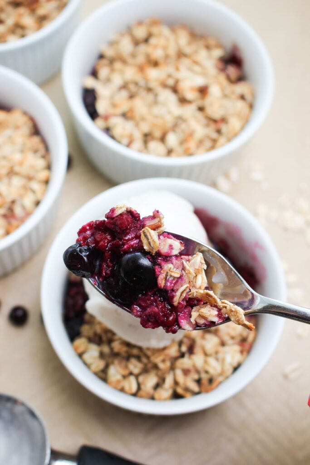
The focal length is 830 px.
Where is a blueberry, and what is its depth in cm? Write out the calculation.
Location: (137, 271)
Edges: (124, 255), (152, 287)
Apparent size = sqrt((152 - 124)**2 + (287 - 255)**2) = 43 px
Actual size ~ 1.4 cm
Depth = focal length * actual size / apparent size = 830 * 1.4 / 43 = 27.0 cm
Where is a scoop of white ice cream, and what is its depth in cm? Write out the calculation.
Location: (172, 224)
Edges: (122, 337), (175, 195)
Apparent size = sqrt((175 - 122)**2 + (337 - 195)**2) = 152 px
Actual size ~ 5.8 cm
Depth = focal length * actual size / apparent size = 830 * 5.8 / 152 = 31.7 cm
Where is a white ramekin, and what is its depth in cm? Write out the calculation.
Location: (214, 208)
Edges: (42, 310), (282, 276)
Apparent size = sqrt((282 - 42)**2 + (310 - 276)**2) = 242 px
Actual size ~ 9.5 cm
Depth = focal length * actual size / apparent size = 830 * 9.5 / 242 = 32.6 cm
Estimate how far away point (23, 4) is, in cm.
38.1
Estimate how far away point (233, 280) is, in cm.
28.9
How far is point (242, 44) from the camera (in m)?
0.386
